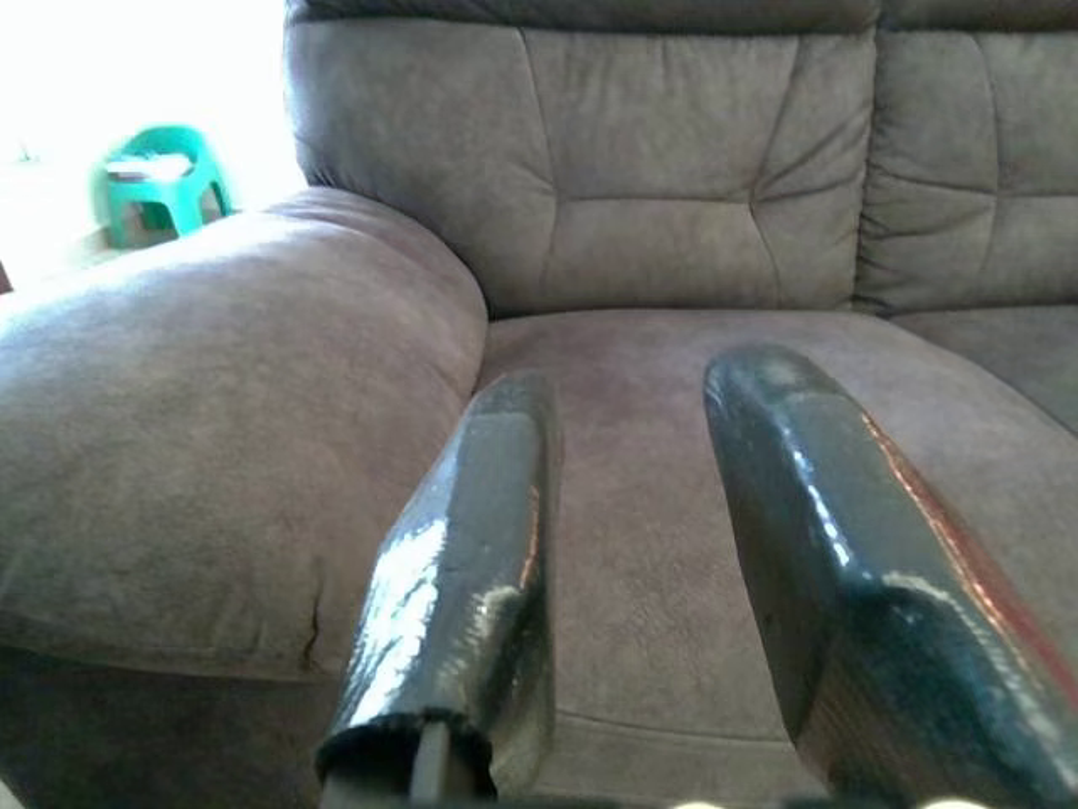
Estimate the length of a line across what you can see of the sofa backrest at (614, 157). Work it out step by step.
Actual size ≈ 66.4 cm
Edge pixels: (300, 157), (864, 157)
Size in the image = 864 − 300 = 564 px
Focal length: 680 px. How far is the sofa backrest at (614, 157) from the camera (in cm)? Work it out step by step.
Distance = focal length × actual size / size in the image = 680 × 66.4 / 564 = 80.1 cm
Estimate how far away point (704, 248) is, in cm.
77.5
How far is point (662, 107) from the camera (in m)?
0.757
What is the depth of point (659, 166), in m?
0.761
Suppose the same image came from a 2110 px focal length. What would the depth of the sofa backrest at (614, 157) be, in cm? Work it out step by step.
Distance = focal length × actual size / size in the image = 2110 × 66.4 / 564 = 248.4 cm
